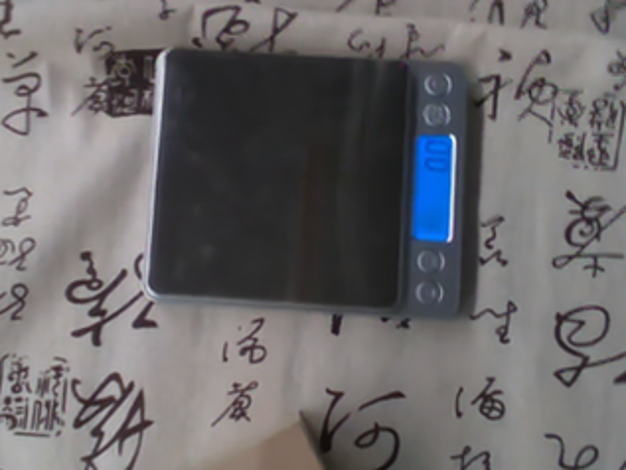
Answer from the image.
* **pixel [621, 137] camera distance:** 36.3 centimetres
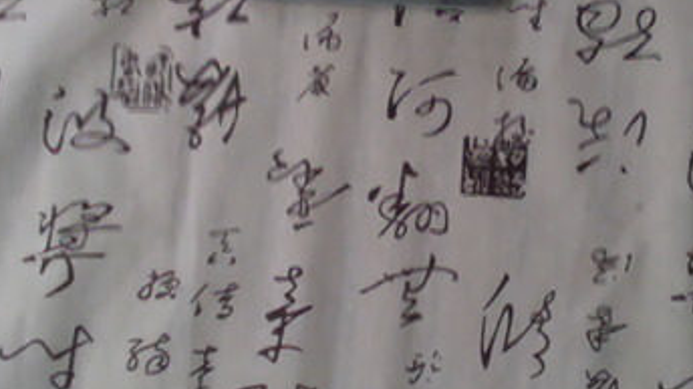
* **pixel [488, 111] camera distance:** 43.0 centimetres
